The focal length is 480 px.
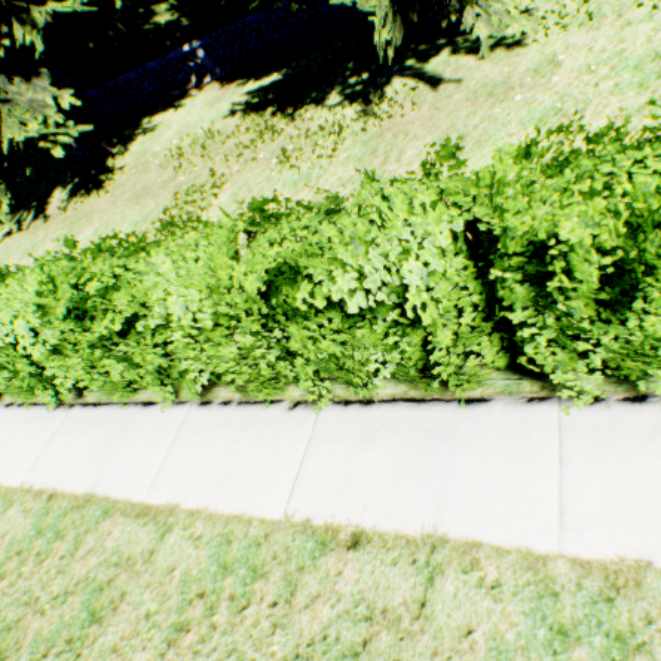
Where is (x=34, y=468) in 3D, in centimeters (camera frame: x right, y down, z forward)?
(-365, 175, 631)

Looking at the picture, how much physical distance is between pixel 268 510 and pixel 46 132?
432 inches

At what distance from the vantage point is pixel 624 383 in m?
3.37

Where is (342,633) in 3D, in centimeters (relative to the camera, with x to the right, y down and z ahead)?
(9, 213, 325)

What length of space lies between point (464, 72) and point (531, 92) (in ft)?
5.88

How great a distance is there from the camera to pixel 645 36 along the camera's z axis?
6.33 meters

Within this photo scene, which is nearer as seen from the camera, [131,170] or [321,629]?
[321,629]

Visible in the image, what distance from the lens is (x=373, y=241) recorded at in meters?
3.22

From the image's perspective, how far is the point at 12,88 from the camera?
11.8 meters

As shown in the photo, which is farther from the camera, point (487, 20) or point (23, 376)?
point (487, 20)

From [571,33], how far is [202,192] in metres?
7.07

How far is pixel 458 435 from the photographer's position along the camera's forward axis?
3783mm

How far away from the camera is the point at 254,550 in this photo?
13.2ft

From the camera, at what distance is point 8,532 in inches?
226

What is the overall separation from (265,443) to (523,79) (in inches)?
256

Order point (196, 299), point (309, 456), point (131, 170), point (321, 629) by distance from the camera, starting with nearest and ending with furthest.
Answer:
1. point (321, 629)
2. point (196, 299)
3. point (309, 456)
4. point (131, 170)

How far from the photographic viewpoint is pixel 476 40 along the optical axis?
871 centimetres

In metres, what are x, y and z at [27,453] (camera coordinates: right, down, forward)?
(-3.90, 1.63, 6.61)

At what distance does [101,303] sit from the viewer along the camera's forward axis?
15.1 feet

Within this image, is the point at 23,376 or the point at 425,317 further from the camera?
the point at 23,376

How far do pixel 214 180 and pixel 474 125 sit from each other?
17.4ft

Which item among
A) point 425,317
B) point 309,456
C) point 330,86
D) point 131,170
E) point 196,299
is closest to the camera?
point 425,317

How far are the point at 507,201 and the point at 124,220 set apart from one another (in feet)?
32.7
